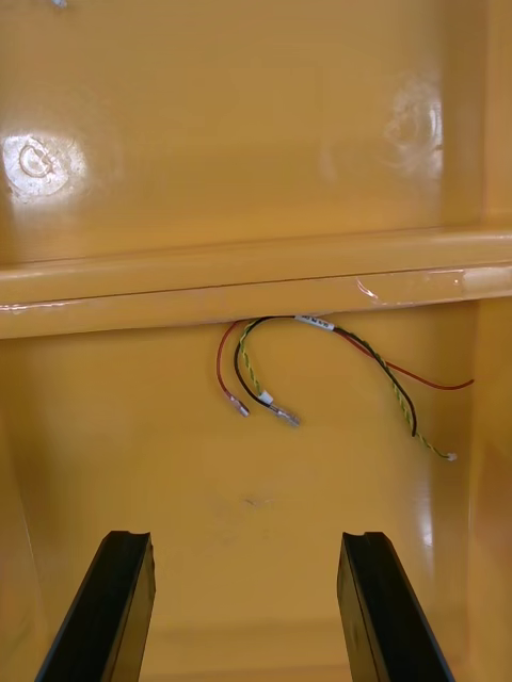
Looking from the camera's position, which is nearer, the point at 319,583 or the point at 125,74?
the point at 125,74

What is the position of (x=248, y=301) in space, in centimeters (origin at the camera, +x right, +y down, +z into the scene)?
(0.0, -1.8, 18.9)

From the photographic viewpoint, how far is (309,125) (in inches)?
9.22

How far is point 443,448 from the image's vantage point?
10.71 inches

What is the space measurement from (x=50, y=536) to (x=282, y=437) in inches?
6.82

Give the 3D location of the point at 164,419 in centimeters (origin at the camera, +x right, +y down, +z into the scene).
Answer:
(-5.2, 5.0, 26.9)

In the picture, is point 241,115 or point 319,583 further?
point 319,583

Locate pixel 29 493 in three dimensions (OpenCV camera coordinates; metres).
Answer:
(-0.145, 0.103, 0.279)

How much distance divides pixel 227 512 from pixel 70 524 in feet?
0.352

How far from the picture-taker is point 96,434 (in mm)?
271

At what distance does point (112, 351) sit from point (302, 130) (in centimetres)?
17.1

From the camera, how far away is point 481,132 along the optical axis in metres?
0.235

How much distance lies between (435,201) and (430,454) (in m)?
0.158

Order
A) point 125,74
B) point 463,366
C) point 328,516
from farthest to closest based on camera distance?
point 328,516, point 463,366, point 125,74

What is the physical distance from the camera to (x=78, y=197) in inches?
9.50

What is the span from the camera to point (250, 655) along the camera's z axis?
304mm

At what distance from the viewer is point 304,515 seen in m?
0.282

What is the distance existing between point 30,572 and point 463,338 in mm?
326

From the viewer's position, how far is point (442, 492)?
0.279 meters

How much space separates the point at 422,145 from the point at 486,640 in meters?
0.323

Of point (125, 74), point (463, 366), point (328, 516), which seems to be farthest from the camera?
point (328, 516)

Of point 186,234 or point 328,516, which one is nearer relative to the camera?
point 186,234

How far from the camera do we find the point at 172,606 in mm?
297
